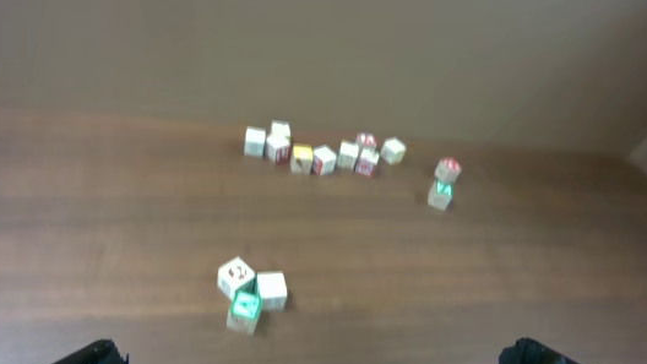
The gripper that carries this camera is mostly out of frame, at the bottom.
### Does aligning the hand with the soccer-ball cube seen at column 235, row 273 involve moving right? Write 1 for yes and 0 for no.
0

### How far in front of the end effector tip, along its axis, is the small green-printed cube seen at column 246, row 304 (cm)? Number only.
26.2

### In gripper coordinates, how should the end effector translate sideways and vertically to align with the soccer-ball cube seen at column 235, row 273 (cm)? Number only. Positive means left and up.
[8.9, -17.4]

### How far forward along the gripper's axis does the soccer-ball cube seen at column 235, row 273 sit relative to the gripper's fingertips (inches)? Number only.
11.7

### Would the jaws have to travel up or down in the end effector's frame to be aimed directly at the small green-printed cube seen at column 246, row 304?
down

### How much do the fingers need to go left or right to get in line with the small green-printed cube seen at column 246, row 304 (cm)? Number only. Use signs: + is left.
7.3

